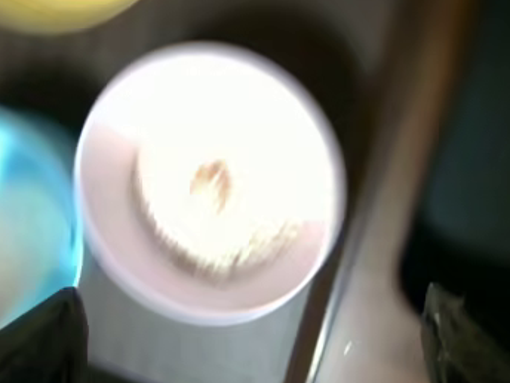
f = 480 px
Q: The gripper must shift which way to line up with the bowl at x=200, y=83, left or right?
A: left
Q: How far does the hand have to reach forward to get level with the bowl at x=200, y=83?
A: 15.7 centimeters
